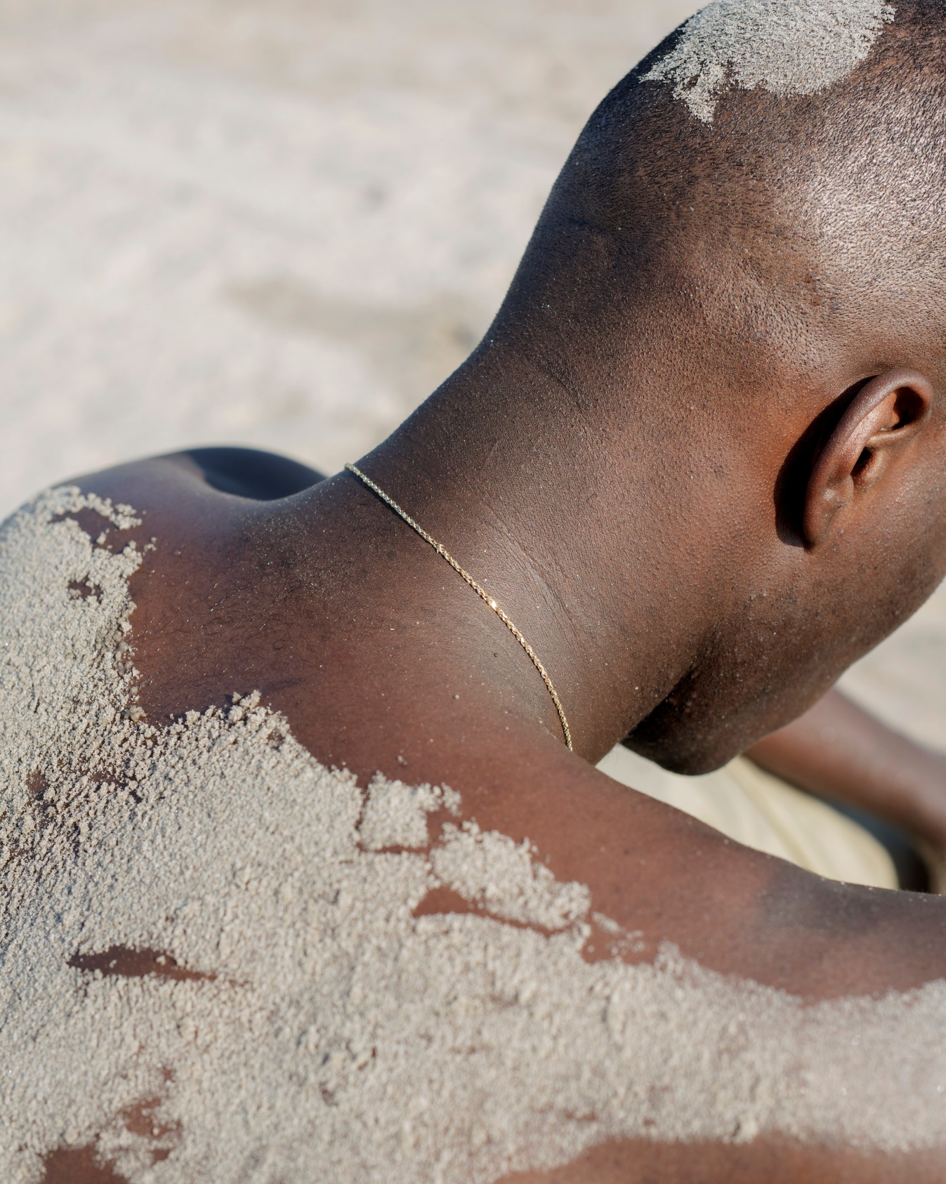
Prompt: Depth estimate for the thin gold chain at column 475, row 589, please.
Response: The camera is 552 millimeters from the thin gold chain at column 475, row 589.

